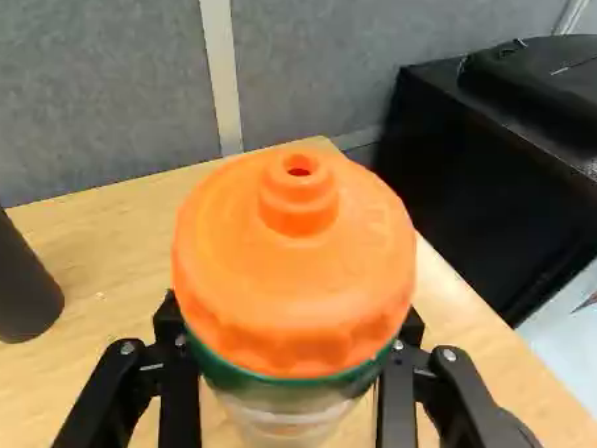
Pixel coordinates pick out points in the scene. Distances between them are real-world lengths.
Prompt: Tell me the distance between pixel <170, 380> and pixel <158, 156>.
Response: Pixel <158, 156> lies at a distance from pixel <170, 380> of about 19.3 in.

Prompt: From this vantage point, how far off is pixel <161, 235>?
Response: Pixel <161, 235> has a depth from the camera of 16.4 in.

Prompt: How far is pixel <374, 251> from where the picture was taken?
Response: In this image, the depth of pixel <374, 251> is roughly 3.0 in.

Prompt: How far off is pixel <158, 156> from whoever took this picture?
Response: From the lens, pixel <158, 156> is about 20.6 in away.

